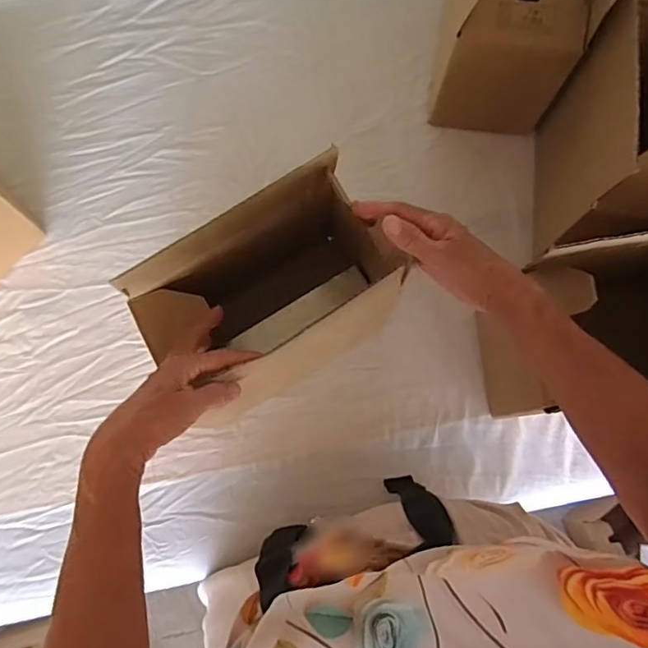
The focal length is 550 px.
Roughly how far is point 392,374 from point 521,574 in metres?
0.396

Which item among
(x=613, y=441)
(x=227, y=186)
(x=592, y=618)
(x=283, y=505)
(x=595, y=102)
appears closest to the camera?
(x=592, y=618)

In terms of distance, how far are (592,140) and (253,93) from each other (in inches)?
16.48

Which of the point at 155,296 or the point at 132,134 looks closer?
the point at 155,296

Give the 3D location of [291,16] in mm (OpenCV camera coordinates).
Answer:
(-46, -419, 766)

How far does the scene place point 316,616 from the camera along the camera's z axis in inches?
11.26

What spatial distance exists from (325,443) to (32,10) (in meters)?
0.698

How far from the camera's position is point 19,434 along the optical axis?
63.0cm

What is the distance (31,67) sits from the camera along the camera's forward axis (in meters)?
0.726

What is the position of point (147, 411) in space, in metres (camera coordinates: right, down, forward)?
(-0.125, 0.063, 0.385)

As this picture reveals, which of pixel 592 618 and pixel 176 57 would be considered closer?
pixel 592 618

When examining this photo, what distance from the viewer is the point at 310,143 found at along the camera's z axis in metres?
0.719

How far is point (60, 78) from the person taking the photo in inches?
28.30

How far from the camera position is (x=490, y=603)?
23.7 cm

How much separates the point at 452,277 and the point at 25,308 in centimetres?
52.1

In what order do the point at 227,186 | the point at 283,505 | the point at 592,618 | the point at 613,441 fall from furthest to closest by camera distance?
the point at 227,186
the point at 283,505
the point at 613,441
the point at 592,618

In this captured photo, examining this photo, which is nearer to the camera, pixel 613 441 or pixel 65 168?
pixel 613 441

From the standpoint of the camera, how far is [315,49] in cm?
75.9

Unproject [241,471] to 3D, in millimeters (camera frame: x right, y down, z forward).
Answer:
(-95, 171, 628)

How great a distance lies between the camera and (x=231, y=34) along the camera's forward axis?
2.464 feet

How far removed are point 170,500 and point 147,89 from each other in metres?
0.523

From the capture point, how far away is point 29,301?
67.0 centimetres

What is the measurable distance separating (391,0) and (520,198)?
1.090 ft
